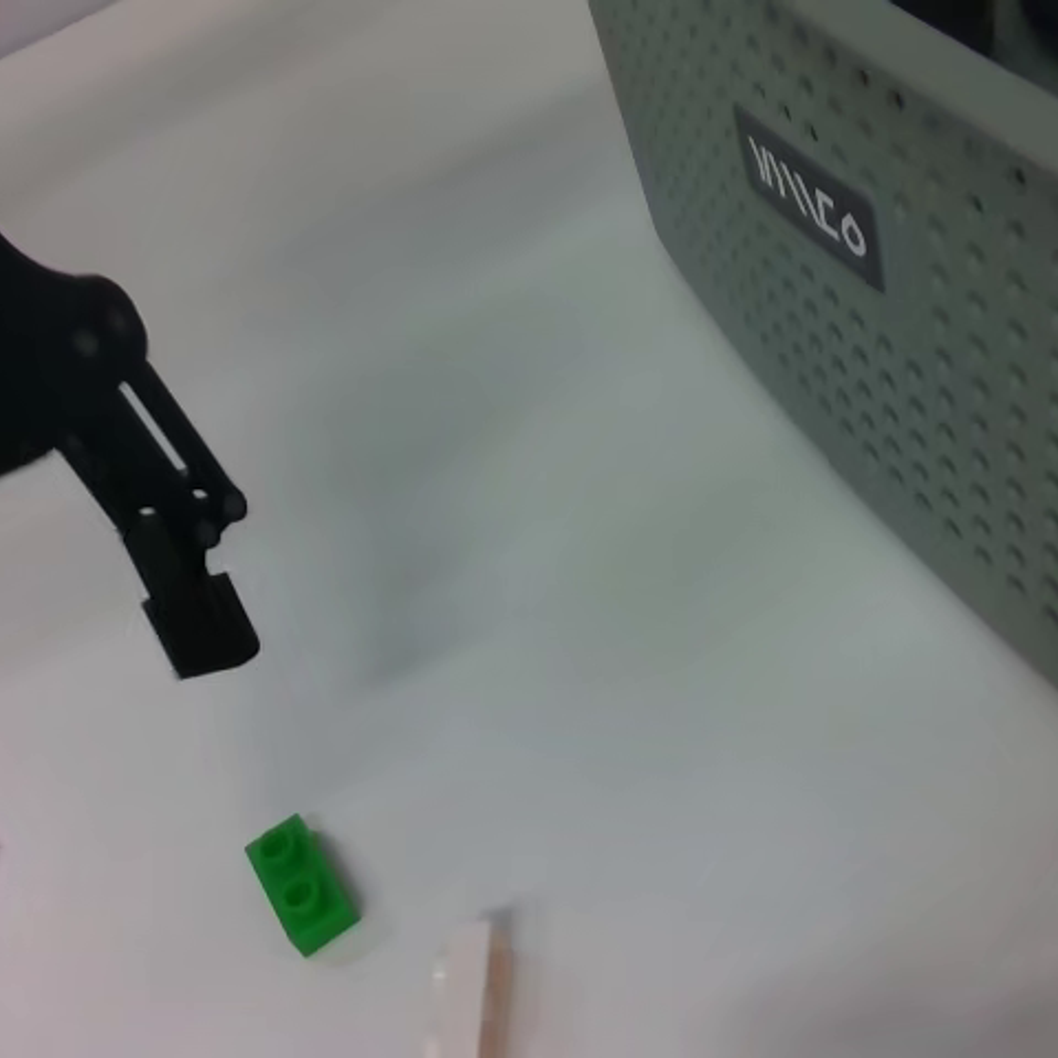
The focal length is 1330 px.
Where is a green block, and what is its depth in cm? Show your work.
Location: (309, 898)
Edges: (272, 830), (332, 941)
Size in pixels = sqrt((332 - 272)^2 + (941 - 830)^2) = 126 px
Actual size: about 3.2 cm
Distance = focal length * actual size / size in pixels = 1330 * 3.2 / 126 = 33.8 cm
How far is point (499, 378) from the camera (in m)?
0.432
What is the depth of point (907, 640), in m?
0.327
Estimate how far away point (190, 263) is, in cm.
52.6
